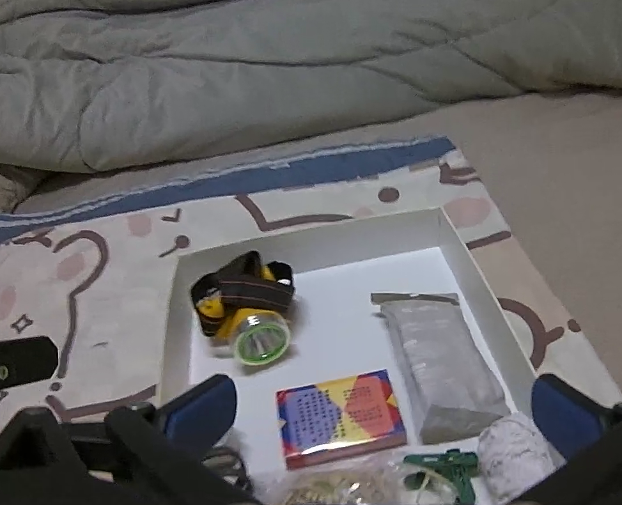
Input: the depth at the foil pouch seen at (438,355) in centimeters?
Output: ~36 centimeters
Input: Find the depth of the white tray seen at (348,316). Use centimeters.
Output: ~44 centimeters
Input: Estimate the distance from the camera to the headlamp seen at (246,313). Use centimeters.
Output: ~39 centimeters
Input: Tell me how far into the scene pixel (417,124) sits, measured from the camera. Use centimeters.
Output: ~71 centimeters
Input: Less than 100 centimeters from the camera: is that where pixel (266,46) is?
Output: Yes
